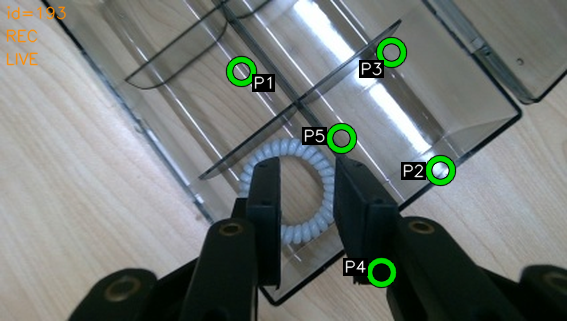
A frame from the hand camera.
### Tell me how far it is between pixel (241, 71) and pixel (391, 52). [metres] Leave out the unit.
0.082

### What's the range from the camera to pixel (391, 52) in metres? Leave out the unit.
0.157

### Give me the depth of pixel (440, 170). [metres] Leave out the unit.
0.113

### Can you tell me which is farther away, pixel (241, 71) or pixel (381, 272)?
pixel (241, 71)

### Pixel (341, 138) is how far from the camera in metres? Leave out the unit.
0.158

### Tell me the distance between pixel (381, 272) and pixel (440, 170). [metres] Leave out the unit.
0.057

